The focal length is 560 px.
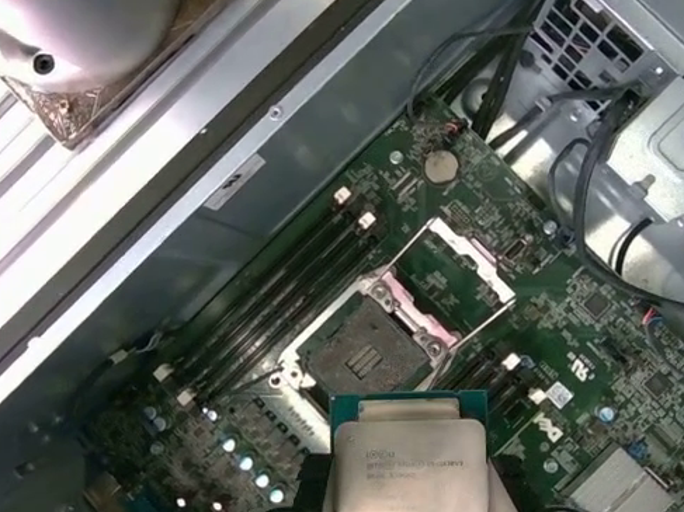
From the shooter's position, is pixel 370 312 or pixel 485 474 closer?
pixel 485 474

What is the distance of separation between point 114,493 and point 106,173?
0.20 meters

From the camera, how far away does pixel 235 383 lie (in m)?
0.34

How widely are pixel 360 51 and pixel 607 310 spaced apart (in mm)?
221

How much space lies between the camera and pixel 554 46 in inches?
12.28

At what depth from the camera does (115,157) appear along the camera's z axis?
0.39 m

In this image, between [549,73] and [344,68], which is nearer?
[344,68]

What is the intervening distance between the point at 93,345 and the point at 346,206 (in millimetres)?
152

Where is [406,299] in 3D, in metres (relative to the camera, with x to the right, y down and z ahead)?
(0.038, 0.025, 0.321)

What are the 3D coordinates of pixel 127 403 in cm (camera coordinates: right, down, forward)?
(-13.0, 8.9, 34.5)

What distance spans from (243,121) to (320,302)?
0.530ft

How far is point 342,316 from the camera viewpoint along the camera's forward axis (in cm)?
33.3

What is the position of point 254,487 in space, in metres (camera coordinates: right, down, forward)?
(-0.052, 0.139, 0.335)

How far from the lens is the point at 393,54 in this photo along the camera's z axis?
24.4 cm

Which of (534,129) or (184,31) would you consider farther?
(184,31)

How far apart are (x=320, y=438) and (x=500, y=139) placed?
0.21m

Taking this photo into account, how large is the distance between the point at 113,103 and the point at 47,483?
235 millimetres

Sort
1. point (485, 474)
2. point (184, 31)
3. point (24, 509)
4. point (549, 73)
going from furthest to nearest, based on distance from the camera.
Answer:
point (184, 31)
point (549, 73)
point (24, 509)
point (485, 474)

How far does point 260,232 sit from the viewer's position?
12.56 inches

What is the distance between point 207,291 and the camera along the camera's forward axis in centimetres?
34.0

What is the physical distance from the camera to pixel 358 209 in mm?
332

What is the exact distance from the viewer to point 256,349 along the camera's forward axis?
1.110 feet

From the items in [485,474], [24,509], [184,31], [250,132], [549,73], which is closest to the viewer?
[485,474]
